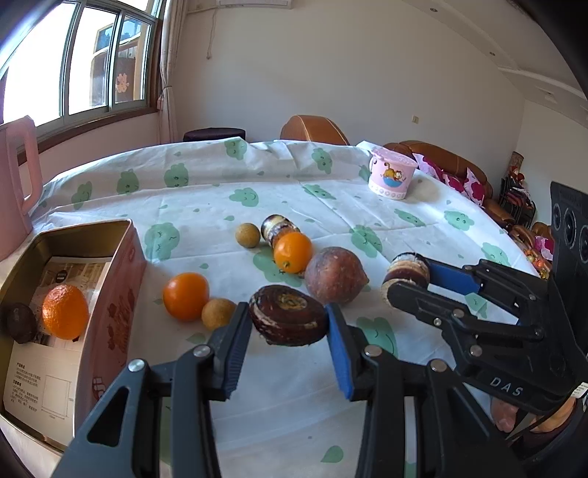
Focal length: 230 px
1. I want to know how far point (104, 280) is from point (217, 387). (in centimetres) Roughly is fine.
11 centimetres.
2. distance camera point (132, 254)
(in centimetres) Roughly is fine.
16 centimetres.
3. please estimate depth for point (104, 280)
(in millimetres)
109 millimetres.
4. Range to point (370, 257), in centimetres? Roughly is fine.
24 centimetres.
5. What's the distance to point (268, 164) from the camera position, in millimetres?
389 millimetres.
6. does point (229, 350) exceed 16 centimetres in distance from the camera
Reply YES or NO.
NO.
